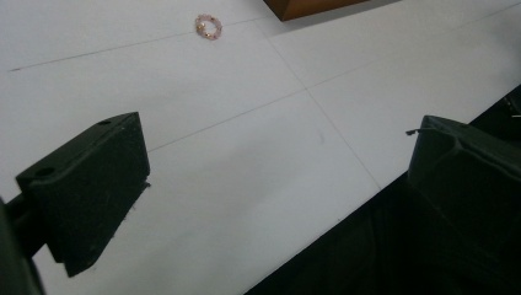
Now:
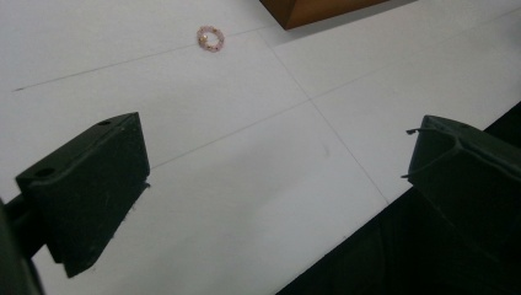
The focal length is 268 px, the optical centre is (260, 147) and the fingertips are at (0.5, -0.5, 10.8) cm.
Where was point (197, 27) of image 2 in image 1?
[195, 15]
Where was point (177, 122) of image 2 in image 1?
[176, 106]
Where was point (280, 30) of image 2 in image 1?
[277, 21]
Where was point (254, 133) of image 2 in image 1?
[252, 119]
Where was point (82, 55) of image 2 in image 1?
[80, 38]
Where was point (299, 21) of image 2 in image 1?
[295, 12]
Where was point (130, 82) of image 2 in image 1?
[129, 67]
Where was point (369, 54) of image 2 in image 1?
[363, 47]
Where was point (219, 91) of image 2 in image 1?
[217, 78]
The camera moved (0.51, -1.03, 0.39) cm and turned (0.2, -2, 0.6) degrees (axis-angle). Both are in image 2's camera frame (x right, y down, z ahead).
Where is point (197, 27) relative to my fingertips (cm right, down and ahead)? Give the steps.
In image 1: (195, 15)
Lens distortion: small
With the camera's turn undone = (195, 15) rotated by (-0.2, 2, -0.6) degrees = (204, 18)
Shift in y = 18 - 27 = -9 px, too small to triangulate
Estimated depth: about 24.5 cm
Right of the camera = (x - centre x) * depth / focal length = (197 - 260) * 24.5 / 268 = -5.8 cm
Down from the camera = (y - centre y) * depth / focal length = (27 - 147) * 24.5 / 268 = -11.0 cm
Offset = (right, down, depth) - fingertips = (-5.8, -11.0, 24.5) - (0.5, -0.5, 10.8) = (-6.3, -10.5, 13.7) cm
Between the fingers? no
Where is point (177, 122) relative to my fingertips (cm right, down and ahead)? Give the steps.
In image 1: (176, 106)
Lens distortion: small
With the camera's turn undone = (176, 106) rotated by (-0.2, 2, -0.6) degrees = (186, 108)
Shift in y = 108 - 122 = -14 px
Pixels from centre = 108 - 147 = -39 px
Depth = (focal length * move down - pixels from centre * move ahead) / shift = (268 * (-1.03) - (-39) * 0.39) / (-14) = (-276.04 - (-15.21)) / (-14) = -260.83 / (-14) = 18.6 cm
Right of the camera = (x - centre x) * depth / focal length = (177 - 260) * 18.6 / 268 = -5.8 cm
Down from the camera = (y - centre y) * depth / focal length = (122 - 147) * 18.6 / 268 = -1.7 cm
Offset = (right, down, depth) - fingertips = (-5.8, -1.7, 18.6) - (0.5, -0.5, 10.8) = (-6.3, -1.2, 7.8) cm
Between the fingers? no
